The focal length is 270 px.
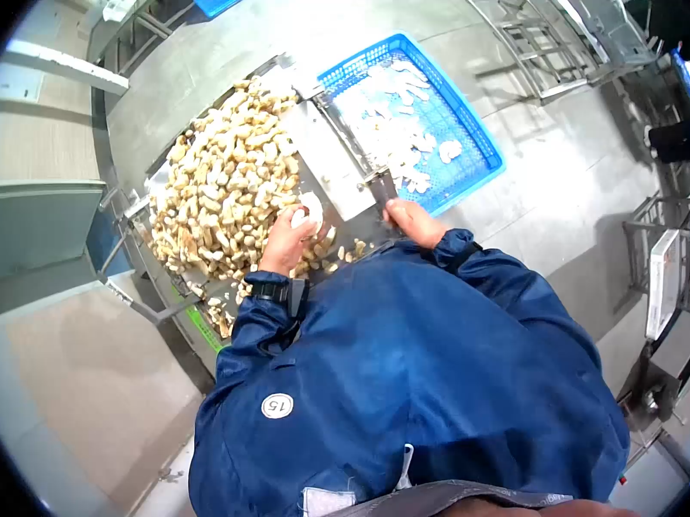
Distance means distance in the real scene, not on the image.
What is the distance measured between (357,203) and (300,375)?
0.421m

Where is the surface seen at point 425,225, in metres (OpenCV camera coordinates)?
(0.138, -0.057, 0.439)

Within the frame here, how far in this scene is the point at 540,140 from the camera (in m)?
1.141

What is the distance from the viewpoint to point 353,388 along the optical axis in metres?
0.203

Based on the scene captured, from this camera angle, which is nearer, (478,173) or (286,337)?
(286,337)

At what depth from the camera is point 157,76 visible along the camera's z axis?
3.754 feet

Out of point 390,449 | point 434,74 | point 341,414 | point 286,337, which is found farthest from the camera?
point 434,74

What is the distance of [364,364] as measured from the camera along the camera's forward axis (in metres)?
0.215

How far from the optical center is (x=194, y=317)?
0.833m

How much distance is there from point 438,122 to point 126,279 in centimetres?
178.4

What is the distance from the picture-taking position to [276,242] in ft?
1.547

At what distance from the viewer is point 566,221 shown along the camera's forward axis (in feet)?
3.758

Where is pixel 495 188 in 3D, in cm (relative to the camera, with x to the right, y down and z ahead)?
(82.0, -37.9, 125.0)

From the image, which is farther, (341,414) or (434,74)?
(434,74)

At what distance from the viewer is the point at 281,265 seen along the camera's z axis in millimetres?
470

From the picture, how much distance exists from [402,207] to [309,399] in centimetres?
35.3

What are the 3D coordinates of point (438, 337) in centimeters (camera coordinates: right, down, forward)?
(7.8, 6.7, 20.8)

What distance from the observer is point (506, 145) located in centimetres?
118.0

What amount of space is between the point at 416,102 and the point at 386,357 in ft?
2.719

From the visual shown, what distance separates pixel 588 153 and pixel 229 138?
6.599 feet

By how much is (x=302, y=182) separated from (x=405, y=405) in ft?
1.740

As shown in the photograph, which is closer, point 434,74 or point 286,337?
point 286,337

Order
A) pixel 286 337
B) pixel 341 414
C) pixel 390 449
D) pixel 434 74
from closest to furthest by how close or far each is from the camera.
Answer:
pixel 390 449, pixel 341 414, pixel 286 337, pixel 434 74
